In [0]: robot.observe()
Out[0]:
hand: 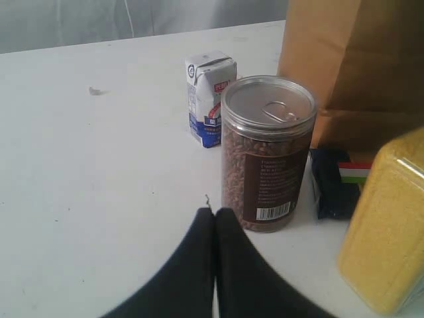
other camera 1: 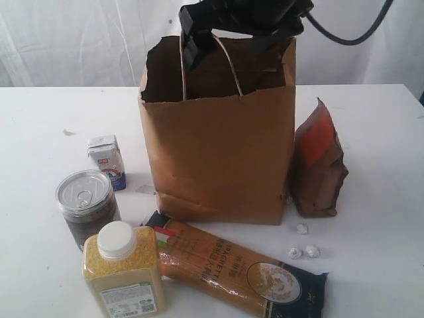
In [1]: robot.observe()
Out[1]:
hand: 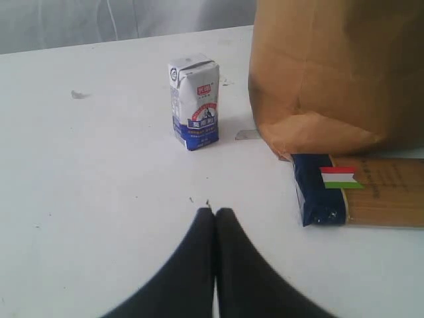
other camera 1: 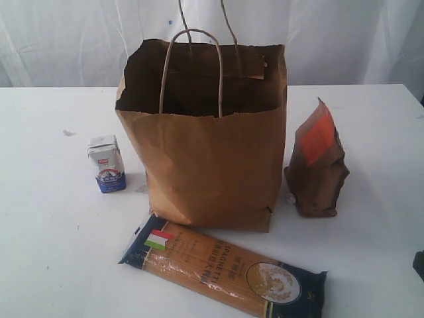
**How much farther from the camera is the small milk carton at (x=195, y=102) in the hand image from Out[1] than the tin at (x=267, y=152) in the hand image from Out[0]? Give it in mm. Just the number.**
114

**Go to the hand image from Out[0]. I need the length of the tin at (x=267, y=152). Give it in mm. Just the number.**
139

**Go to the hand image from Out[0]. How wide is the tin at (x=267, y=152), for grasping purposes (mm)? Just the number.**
68

